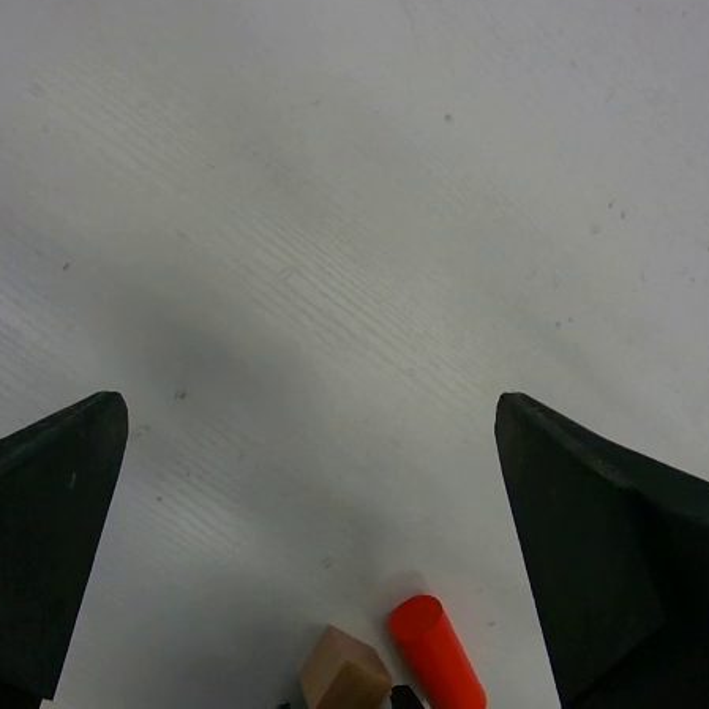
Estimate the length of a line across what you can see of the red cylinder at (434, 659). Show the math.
True span ≈ 2.3 cm
Opposite edges: (412, 671), (462, 646)
Apparent span = √((462 − 412)² + (671 − 646)²) = 56 px
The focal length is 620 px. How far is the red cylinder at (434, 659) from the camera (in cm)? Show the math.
Distance from the camera = focal length × true span / apparent span = 620 × 2.3 / 56 = 25.5 cm
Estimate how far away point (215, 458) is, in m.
0.237
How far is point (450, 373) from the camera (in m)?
0.261
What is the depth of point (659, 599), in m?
0.076
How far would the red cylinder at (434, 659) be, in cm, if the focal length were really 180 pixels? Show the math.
Distance from the camera = focal length × true span / apparent span = 180 × 2.3 / 56 = 7.4 cm
